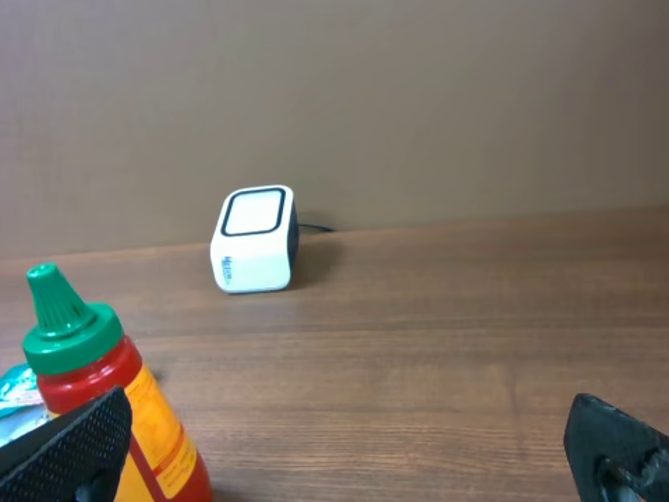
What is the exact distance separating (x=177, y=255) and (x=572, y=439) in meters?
0.62

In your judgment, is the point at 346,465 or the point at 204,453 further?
the point at 204,453

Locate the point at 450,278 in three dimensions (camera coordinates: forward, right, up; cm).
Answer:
(48.8, 12.7, -3.0)

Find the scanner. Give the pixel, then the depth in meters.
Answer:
[255,240], 0.504 meters

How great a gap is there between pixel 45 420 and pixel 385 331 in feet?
0.94

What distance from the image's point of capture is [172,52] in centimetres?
56.4

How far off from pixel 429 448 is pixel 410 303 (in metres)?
0.18

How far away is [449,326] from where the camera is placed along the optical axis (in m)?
0.41

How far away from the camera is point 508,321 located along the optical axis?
0.41 m

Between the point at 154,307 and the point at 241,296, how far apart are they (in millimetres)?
104

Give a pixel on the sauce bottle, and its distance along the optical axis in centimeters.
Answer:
[160, 430], 24.5 centimeters

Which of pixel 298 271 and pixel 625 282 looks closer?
pixel 625 282

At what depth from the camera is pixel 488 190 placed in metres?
0.59

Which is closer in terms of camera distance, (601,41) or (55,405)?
(55,405)

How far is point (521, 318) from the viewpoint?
40.8cm

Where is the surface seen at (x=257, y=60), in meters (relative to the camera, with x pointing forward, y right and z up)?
(0.555, -0.094, 0.233)

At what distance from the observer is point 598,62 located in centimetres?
50.5

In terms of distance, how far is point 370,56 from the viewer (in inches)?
21.08

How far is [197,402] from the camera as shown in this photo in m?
0.37
